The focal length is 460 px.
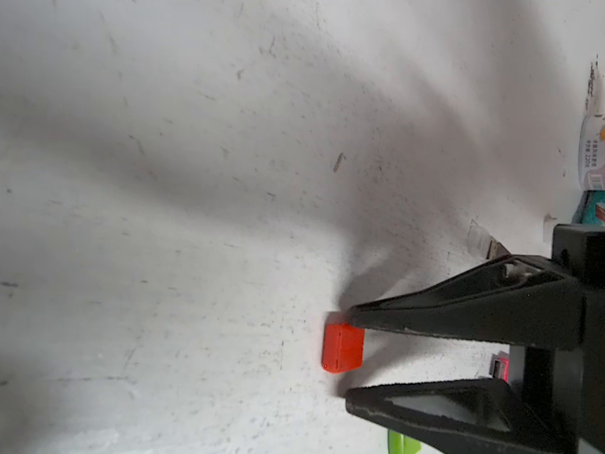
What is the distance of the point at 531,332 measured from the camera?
14.6 cm

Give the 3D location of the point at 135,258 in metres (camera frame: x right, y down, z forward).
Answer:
(-0.041, 0.008, 0.118)

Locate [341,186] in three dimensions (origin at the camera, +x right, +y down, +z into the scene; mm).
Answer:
(15, -14, 178)

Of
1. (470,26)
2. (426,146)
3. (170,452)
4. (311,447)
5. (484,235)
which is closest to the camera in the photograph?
(170,452)

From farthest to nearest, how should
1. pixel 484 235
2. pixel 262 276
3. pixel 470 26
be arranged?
1. pixel 484 235
2. pixel 470 26
3. pixel 262 276

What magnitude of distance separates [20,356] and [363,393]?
0.121m

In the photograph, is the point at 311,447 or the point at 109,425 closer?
the point at 109,425

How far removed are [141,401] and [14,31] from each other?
0.273ft

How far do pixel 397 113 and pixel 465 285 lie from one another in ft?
0.247

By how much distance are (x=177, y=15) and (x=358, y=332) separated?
12.0 centimetres

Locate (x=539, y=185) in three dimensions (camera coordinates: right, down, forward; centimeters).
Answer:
(19.3, -3.1, 36.9)

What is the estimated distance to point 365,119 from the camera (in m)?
0.187

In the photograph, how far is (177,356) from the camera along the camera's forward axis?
0.128m

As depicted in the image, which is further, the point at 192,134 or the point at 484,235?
the point at 484,235

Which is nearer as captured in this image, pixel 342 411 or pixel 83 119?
pixel 83 119

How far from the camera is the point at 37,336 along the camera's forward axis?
0.103 m

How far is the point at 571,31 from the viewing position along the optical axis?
16.21 inches

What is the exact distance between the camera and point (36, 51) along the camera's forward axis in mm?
101

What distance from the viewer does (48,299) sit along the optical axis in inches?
4.10

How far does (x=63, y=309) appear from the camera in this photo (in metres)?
0.106

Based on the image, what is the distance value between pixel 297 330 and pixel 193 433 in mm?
48

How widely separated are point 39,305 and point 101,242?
18mm

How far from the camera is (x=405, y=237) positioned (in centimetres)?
21.4
